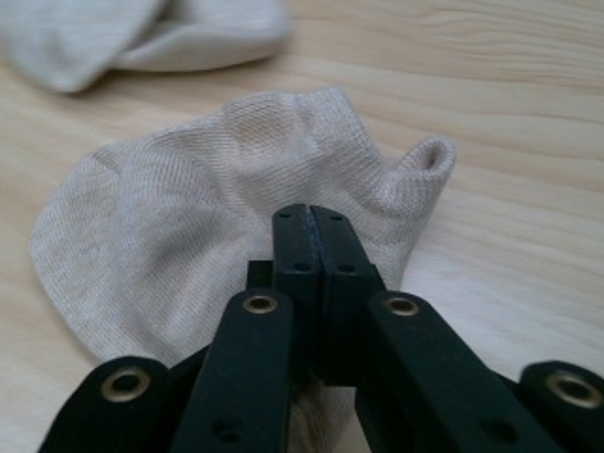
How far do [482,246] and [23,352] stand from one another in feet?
0.431

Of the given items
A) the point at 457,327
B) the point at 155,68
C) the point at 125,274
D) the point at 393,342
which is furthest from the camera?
the point at 155,68

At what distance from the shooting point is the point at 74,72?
0.446 feet

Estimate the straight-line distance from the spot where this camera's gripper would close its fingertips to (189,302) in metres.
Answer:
0.034

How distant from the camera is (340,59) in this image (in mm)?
156

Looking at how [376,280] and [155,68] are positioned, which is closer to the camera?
[376,280]

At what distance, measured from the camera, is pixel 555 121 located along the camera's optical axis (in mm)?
150

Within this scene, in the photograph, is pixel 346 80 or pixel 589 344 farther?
pixel 346 80

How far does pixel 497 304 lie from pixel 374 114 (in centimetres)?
7.3

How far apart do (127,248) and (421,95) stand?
0.376ft

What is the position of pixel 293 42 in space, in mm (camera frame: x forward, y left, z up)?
(159, 4, 71)

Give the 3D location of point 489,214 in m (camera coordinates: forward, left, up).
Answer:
(0.131, -0.058, 0.004)

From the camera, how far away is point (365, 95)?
0.149 m

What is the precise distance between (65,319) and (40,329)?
15mm

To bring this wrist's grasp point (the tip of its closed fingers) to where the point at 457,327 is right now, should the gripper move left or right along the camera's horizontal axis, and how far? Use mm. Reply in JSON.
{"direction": "right", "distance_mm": 41}

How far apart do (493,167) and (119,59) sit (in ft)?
0.426

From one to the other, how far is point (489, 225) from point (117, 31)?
13.7cm

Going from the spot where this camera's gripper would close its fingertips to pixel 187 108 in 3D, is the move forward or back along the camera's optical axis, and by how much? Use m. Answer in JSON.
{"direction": "forward", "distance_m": 0.028}

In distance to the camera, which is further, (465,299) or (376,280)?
(465,299)

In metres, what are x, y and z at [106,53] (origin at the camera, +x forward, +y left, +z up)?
(0.134, 0.066, 0.059)

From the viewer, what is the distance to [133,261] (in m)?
0.091

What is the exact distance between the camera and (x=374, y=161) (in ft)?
0.341

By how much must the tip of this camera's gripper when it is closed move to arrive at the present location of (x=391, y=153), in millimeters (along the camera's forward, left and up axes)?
(25, -29, 33)

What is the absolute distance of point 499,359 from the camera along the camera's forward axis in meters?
0.111

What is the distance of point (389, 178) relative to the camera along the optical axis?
0.103 meters

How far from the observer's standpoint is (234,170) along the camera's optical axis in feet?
0.364

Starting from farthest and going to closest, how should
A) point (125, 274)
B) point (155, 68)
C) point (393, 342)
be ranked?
point (155, 68) > point (125, 274) > point (393, 342)
